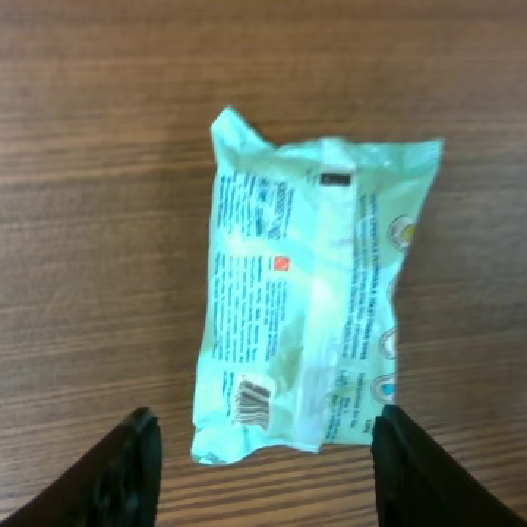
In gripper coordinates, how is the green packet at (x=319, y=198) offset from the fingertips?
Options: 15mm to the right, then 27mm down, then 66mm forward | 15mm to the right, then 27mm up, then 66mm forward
15mm to the right, then 27mm up, then 66mm forward
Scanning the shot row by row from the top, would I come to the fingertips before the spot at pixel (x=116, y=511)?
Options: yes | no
yes
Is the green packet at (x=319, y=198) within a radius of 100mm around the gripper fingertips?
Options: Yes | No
Yes
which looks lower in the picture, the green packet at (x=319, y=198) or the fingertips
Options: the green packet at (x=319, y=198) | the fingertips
the fingertips
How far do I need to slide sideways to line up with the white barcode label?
4mm to the left
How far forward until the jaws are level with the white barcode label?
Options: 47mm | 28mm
47mm
